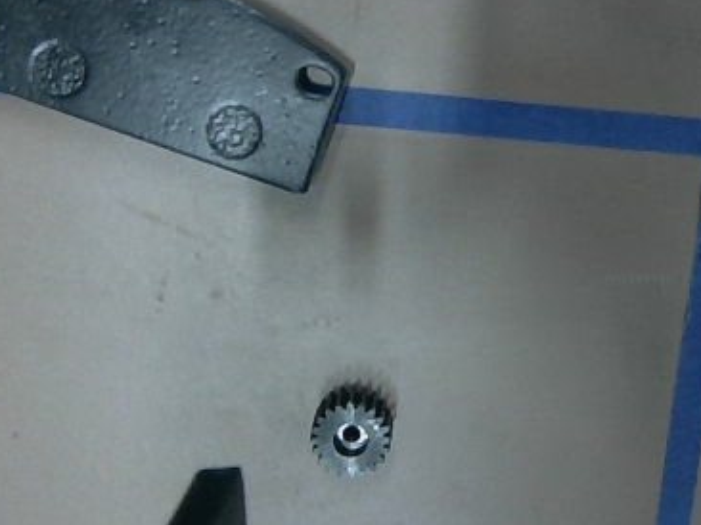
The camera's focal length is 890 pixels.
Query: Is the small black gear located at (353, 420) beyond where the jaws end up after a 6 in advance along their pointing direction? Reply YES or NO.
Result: NO
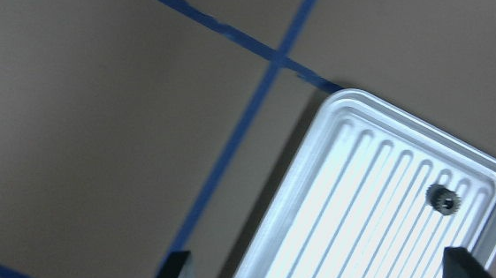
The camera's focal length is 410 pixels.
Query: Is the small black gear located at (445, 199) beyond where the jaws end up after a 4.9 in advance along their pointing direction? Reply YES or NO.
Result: YES
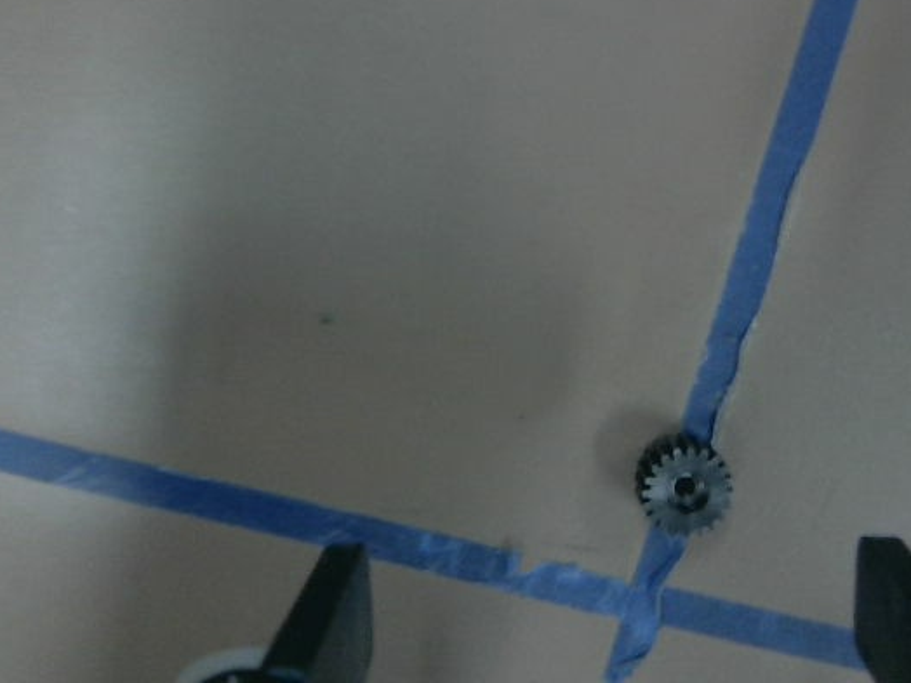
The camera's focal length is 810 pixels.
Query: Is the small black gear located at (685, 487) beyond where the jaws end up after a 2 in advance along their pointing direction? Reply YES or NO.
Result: NO
